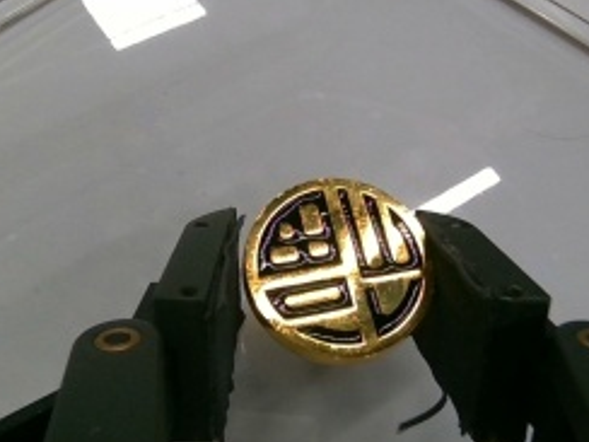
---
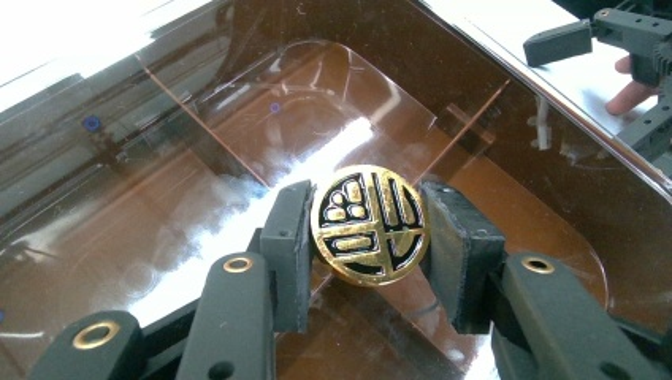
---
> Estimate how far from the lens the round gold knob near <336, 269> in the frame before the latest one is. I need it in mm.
91 millimeters
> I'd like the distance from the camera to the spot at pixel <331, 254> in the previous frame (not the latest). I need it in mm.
92 millimeters
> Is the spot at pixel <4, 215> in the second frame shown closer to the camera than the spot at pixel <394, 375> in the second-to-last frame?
nope
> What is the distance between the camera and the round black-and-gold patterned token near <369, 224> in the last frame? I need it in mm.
93 millimeters
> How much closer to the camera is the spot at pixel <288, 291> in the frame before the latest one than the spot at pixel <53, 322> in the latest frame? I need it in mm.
61 millimeters
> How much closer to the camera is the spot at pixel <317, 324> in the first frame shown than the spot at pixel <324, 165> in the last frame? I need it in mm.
110 millimeters
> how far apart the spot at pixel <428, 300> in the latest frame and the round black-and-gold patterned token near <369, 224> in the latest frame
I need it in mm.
103 millimeters
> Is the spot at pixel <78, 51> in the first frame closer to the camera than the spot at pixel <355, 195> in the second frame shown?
nope
